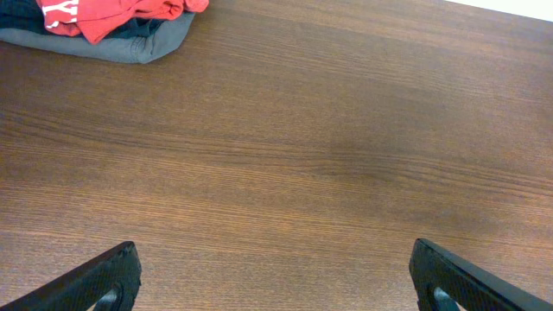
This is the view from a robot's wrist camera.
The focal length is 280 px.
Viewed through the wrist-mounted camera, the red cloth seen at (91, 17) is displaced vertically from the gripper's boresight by 7.5cm up.
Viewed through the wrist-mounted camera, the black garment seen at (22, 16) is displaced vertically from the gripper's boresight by 7.5cm up.
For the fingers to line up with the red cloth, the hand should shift 22.0cm to the left.
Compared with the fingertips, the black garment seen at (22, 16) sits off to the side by 31.3cm to the left.
